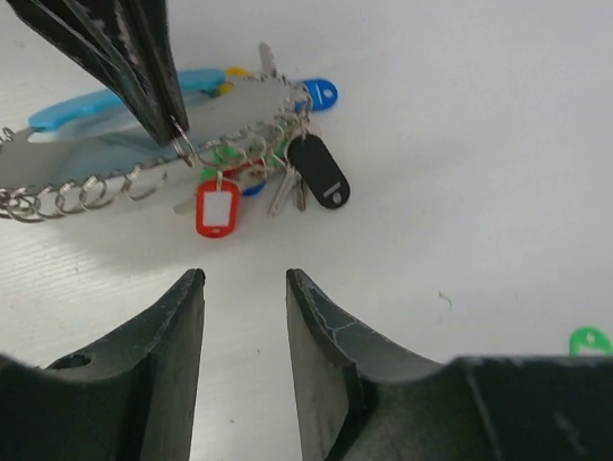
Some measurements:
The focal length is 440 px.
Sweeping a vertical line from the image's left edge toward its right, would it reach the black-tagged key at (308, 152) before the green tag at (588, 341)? yes
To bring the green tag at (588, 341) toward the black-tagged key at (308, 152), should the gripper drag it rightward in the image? no
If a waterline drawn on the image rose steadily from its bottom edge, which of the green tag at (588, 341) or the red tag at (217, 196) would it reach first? the green tag
